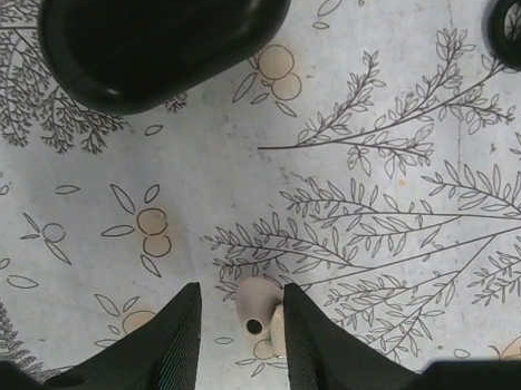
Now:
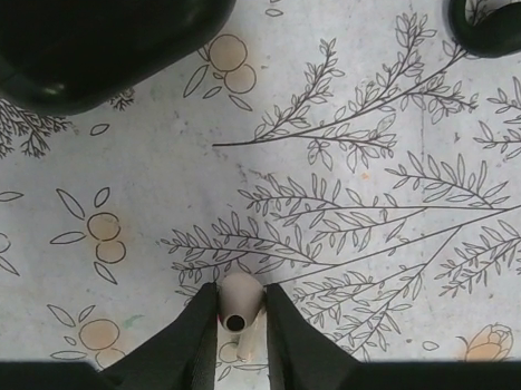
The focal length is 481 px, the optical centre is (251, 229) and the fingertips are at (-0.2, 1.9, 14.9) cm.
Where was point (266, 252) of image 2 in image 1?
[303, 253]
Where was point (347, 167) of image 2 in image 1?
[385, 173]
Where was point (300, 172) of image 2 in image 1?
[340, 176]
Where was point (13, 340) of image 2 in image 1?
[61, 326]
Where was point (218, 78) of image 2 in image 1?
[265, 85]
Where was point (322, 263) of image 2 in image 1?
[358, 266]
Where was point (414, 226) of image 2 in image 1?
[448, 233]
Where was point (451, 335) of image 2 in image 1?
[483, 344]
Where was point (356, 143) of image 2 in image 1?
[394, 150]
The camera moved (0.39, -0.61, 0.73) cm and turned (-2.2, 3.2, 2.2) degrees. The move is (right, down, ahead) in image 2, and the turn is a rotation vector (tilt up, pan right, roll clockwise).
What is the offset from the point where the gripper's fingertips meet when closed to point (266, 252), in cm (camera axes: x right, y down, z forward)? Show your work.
In image 1: (303, 253)
Lens distortion: small
Corrected for the turn = (303, 253) rotated by (2.2, -3.2, -2.2) degrees = (276, 233)
Disparity in y = 233 − 252 = -19 px
Pixels from centre = 233 − 229 = 4 px
Depth = (focal length × move down − pixels from centre × move ahead) ÷ disparity = (481 × (-0.61) − 4 × 0.73) ÷ (-19) = (-293.41 − 2.92) ÷ (-19) = -296.33 ÷ (-19) = 15.6 cm
Right of the camera = (x − centre x) × depth ÷ focal length = (266 − 251) × 15.6 ÷ 481 = 0.5 cm
Down from the camera = (y − centre y) × depth ÷ focal length = (252 − 229) × 15.6 ÷ 481 = 0.7 cm
From the fingertips = (right, down, depth) − fingertips = (0.5, 0.7, 15.6) − (-0.2, 1.9, 14.9) = (0.7, -1.2, 0.7) cm
Between the fingers? maybe
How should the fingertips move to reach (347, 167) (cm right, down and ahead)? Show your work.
In image 1: (385, 173)
Lens distortion: small
Corrected for the turn = (385, 173) rotated by (2.2, -3.2, -2.2) degrees = (355, 151)
Disparity in y = 151 − 167 = -16 px
Pixels from centre = 151 − 229 = -78 px
Depth = (focal length × move down − pixels from centre × move ahead) ÷ disparity = (481 × (-0.61) − (-78) × 0.73) ÷ (-16) = (-293.41 − (-56.94)) ÷ (-16) = -236.47 ÷ (-16) = 14.8 cm
Right of the camera = (x − centre x) × depth ÷ focal length = (347 − 251) × 14.8 ÷ 481 = 3.0 cm
Down from the camera = (y − centre y) × depth ÷ focal length = (167 − 229) × 14.8 ÷ 481 = -1.9 cm
From the fingertips = (right, down, depth) − fingertips = (3.0, -1.9, 14.8) − (-0.2, 1.9, 14.9) = (3.2, -3.8, -0.1) cm
Between the fingers? no
